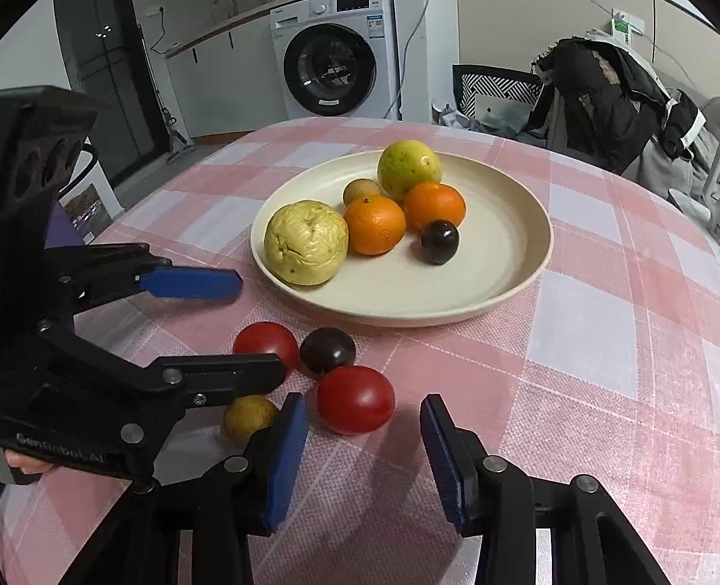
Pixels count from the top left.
Operator: Is the camera closer to the point at x=265, y=448 than to the small yellowish fruit seen at x=250, y=417?
Options: Yes | No
Robot: Yes
Operator: Find the depth of the point at x=214, y=165.
Options: 26 centimetres | 12 centimetres | 38 centimetres | 18 centimetres
Robot: 38 centimetres
Operator: Give me the depth of the point at x=173, y=304.
Options: 29 centimetres | 20 centimetres
Robot: 20 centimetres
Operator: what depth is the point at x=176, y=102 at
Options: 96 centimetres | 182 centimetres
Robot: 182 centimetres
Operator: Quick one: how much further out is the point at x=141, y=125 than the point at x=411, y=349?
Options: 319 centimetres | 70 centimetres | 150 centimetres | 680 centimetres
Robot: 150 centimetres
